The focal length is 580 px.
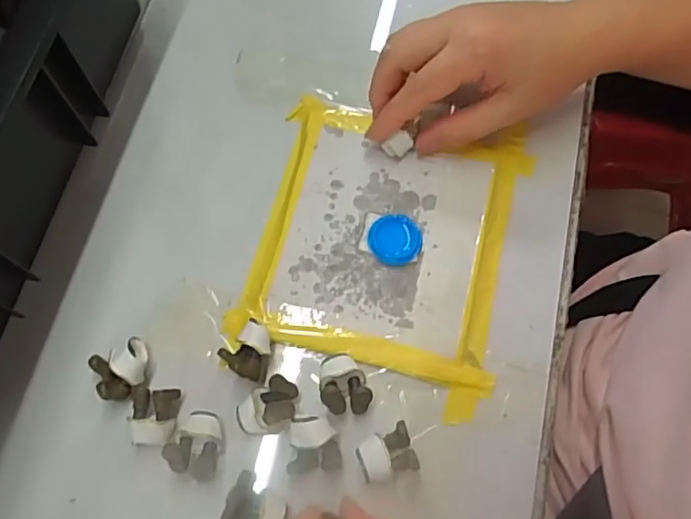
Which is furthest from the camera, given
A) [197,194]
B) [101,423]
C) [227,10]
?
[227,10]

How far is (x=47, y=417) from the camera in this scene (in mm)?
297

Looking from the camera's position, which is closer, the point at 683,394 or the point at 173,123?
the point at 683,394

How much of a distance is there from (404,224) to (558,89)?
0.364 feet

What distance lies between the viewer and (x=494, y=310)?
32.1 centimetres

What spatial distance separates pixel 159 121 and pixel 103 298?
112mm

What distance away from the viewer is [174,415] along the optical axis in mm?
296

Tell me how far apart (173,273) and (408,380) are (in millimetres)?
143

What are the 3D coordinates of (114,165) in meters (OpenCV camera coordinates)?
(-0.143, -0.058, 0.359)

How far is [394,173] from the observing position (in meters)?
0.347

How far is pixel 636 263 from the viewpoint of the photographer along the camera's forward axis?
0.418 meters

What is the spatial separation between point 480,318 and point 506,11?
168 mm

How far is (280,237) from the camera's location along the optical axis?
33.4 cm

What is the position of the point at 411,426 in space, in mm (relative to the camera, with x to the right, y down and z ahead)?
(34, 85, 298)

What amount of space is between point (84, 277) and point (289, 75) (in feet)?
0.585

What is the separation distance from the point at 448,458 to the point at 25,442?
213 millimetres

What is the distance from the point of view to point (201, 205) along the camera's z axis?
1.114ft

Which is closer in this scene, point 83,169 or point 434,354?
point 434,354

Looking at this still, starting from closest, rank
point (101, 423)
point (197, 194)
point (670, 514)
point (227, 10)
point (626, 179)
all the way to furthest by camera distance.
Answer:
1. point (670, 514)
2. point (101, 423)
3. point (197, 194)
4. point (227, 10)
5. point (626, 179)

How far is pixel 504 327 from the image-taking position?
1.043ft

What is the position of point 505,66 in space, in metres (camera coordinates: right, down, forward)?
(0.082, -0.099, 0.298)

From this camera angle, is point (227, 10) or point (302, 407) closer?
point (302, 407)

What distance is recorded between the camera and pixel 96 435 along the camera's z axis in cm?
29.5
